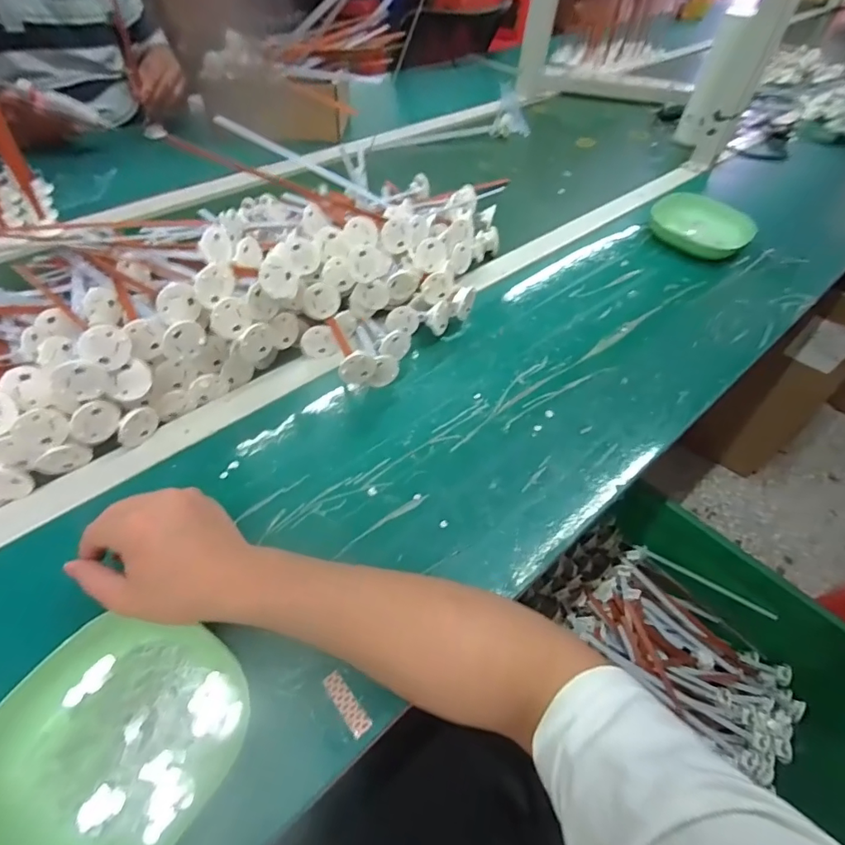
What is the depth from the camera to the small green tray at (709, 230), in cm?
75.1
